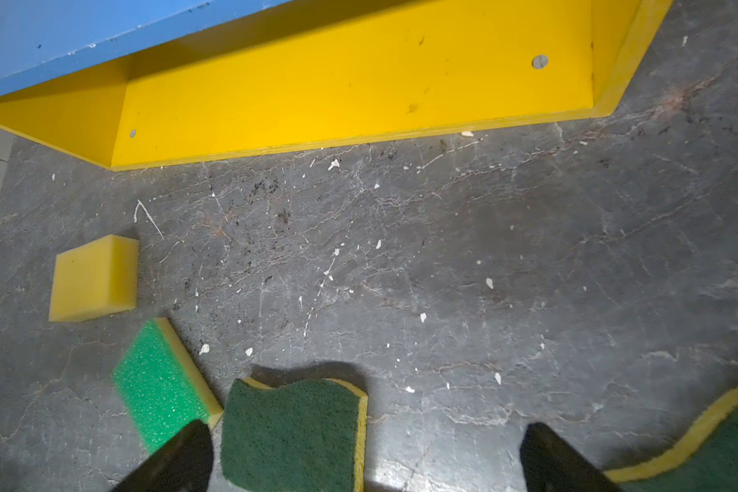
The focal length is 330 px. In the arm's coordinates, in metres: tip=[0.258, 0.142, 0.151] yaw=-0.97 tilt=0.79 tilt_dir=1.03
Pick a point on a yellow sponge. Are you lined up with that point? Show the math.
Yellow sponge: pixel (95, 270)
Where the gripper would land if lowered vertically: (446, 375)
Offset right in the image ≈ -0.348 m
Offset up in the image ≈ 0.085 m
Image right, in the arm's axes = (cos(yaw), sin(yaw)) = (cos(-0.97), sin(-0.97)) = (0.565, -0.825)
Image up, in the arm's axes = (-sin(yaw), cos(yaw)) = (0.825, 0.565)
Move = offset right * image right + offset up * image up = -0.348 * (0.565, -0.825) + 0.085 * (0.825, 0.565) = (-0.126, 0.335) m
Target = tip + move = (0.258, 0.142) + (-0.126, 0.335) = (0.132, 0.477) m
Length of the move = sqrt((-0.126)^2 + 0.335^2) = 0.358 m
Lined up (within 0.02 m)? 0.358 >= 0.02, so no
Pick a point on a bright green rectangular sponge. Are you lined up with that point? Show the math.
Bright green rectangular sponge: pixel (161, 385)
Where the gripper would land if lowered vertically: (446, 375)
Offset right in the image ≈ -0.246 m
Offset up in the image ≈ -0.016 m
Image right, in the arm's axes = (cos(yaw), sin(yaw)) = (cos(-0.97), sin(-0.97)) = (0.565, -0.825)
Image up, in the arm's axes = (-sin(yaw), cos(yaw)) = (0.825, 0.565)
Move = offset right * image right + offset up * image up = -0.246 * (0.565, -0.825) + (-0.016) * (0.825, 0.565) = (-0.152, 0.194) m
Target = tip + move = (0.258, 0.142) + (-0.152, 0.194) = (0.106, 0.336) m
Length of the move = sqrt((-0.152)^2 + 0.194^2) = 0.246 m
Lined up (within 0.02 m)? 0.246 >= 0.02, so no
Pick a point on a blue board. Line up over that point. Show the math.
Blue board: pixel (63, 13)
Where the gripper would land if lowered vertically: (446, 375)
Offset right in the image ≈ -0.210 m
Offset up in the image ≈ 0.218 m
Image right, in the arm's axes = (cos(yaw), sin(yaw)) = (cos(-0.97), sin(-0.97)) = (0.565, -0.825)
Image up, in the arm's axes = (-sin(yaw), cos(yaw)) = (0.825, 0.565)
Move = offset right * image right + offset up * image up = -0.210 * (0.565, -0.825) + 0.218 * (0.825, 0.565) = (0.061, 0.296) m
Target = tip + move = (0.258, 0.142) + (0.061, 0.296) = (0.319, 0.438) m
Length of the move = sqrt(0.061^2 + 0.296^2) = 0.302 m
Already lined up (within 0.02 m)? 0.302 >= 0.02, so no
